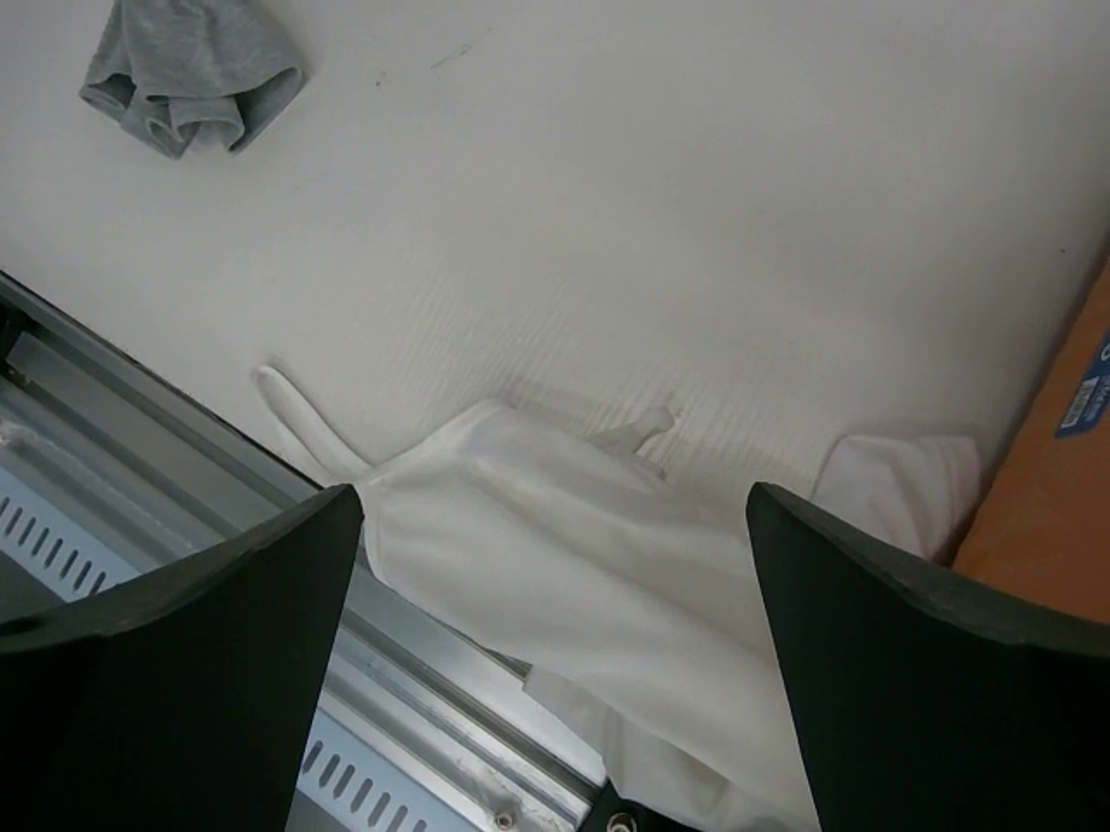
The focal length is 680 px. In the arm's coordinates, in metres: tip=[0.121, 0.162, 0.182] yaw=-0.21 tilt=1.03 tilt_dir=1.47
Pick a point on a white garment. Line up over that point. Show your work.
White garment: at (538, 541)
Going straight down, the gripper lands at: (619, 512)
Offset right in the picture: about -0.035 m
Offset up in the picture: about -0.014 m
Picture right, in the arm's axes = (cos(yaw), sin(yaw)) = (cos(-0.21), sin(-0.21)) = (0.978, -0.208)
Picture up, in the arm's axes = (-sin(yaw), cos(yaw)) = (0.208, 0.978)
Move = offset right * picture right + offset up * picture up = -0.035 * (0.978, -0.208) + (-0.014) * (0.208, 0.978) = (-0.037, -0.006) m
Goal = tip + move = (0.121, 0.162) + (-0.037, -0.006) = (0.084, 0.156) m
Length of the move = sqrt((-0.037)^2 + (-0.006)^2) = 0.037 m
Lined up before the move (within 0.02 m)? 0.037 >= 0.02, so no
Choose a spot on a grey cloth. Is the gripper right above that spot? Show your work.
Grey cloth: at (179, 65)
Going straight down, the gripper lands at: (619, 512)
Offset right in the picture: about -0.227 m
Offset up in the picture: about 0.235 m
Picture right, in the arm's axes = (cos(yaw), sin(yaw)) = (cos(-0.21), sin(-0.21)) = (0.978, -0.208)
Picture up, in the arm's axes = (-sin(yaw), cos(yaw)) = (0.208, 0.978)
Move = offset right * picture right + offset up * picture up = -0.227 * (0.978, -0.208) + 0.235 * (0.208, 0.978) = (-0.173, 0.277) m
Goal = tip + move = (0.121, 0.162) + (-0.173, 0.277) = (-0.052, 0.439) m
Length of the move = sqrt((-0.173)^2 + 0.277^2) = 0.327 m
Lined up (within 0.02 m)? 0.327 >= 0.02, so no
